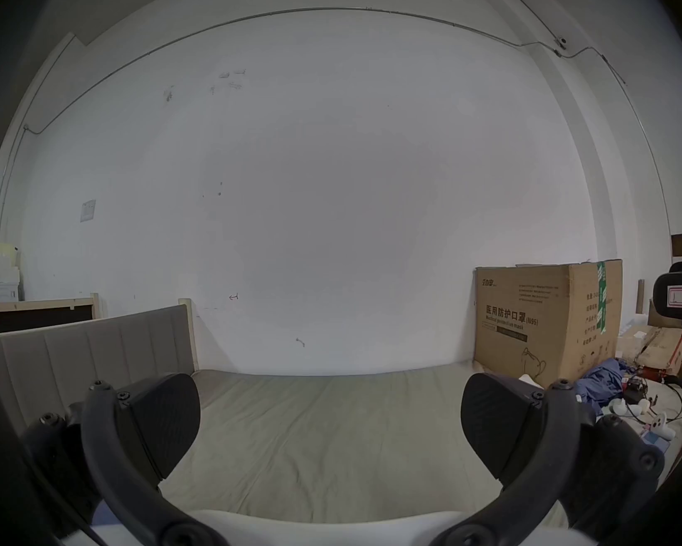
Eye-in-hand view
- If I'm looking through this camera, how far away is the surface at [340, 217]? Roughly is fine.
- Approximately 1102 millimeters
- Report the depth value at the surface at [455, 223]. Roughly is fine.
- Approximately 1117 millimeters
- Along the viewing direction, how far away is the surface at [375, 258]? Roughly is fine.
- Approximately 1107 millimeters
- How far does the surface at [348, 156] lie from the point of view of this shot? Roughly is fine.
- Approximately 1101 millimeters
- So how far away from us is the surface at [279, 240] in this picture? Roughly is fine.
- Approximately 1093 millimeters
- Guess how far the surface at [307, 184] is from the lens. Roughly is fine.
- Approximately 1096 millimeters
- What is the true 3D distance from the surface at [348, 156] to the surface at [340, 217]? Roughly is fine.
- Approximately 329 millimeters
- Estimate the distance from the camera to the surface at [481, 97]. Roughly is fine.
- Approximately 1113 millimeters
